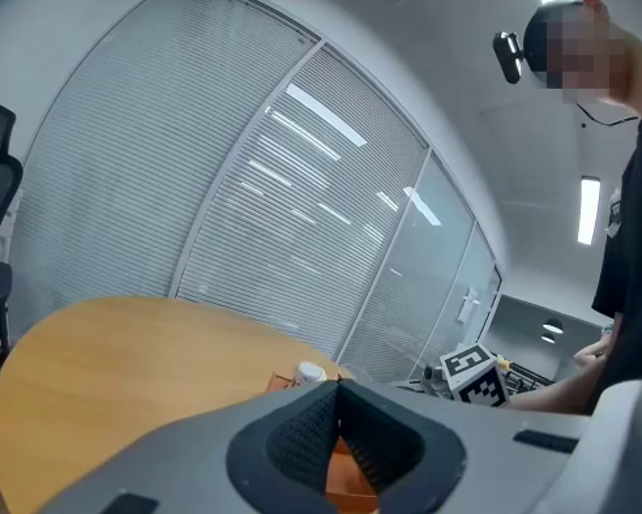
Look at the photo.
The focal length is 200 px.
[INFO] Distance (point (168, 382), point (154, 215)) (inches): 29.1
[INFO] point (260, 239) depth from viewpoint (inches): 37.6
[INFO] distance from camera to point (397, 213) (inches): 51.4
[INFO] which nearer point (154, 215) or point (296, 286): point (154, 215)
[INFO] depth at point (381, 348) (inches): 56.9
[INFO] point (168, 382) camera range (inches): 12.3
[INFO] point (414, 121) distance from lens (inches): 48.4
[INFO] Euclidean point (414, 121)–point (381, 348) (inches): 70.0
